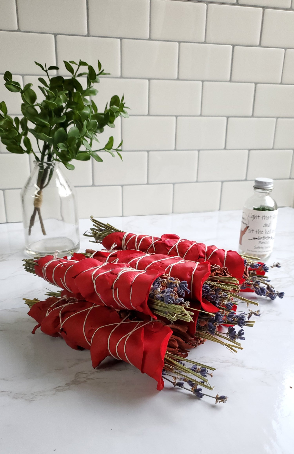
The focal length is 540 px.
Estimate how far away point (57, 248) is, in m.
0.72
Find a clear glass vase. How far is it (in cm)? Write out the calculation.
Pixel: (49, 211)
Edge pixels: (45, 162), (52, 253)
Apparent size = √((52 − 45)² + (253 − 162)²) = 91 px
True size ≈ 12.1 cm
Distance = focal length × true size / apparent size = 540 × 12.1 / 91 = 71.8 cm
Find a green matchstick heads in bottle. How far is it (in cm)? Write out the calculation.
Pixel: (258, 221)
Edge pixels: (255, 255), (264, 178)
Apparent size = √((264 − 255)² + (255 − 178)²) = 78 px
True size ≈ 10.0 cm
Distance = focal length × true size / apparent size = 540 × 10.0 / 78 = 69.2 cm
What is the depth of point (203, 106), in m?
0.88
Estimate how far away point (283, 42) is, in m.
0.88
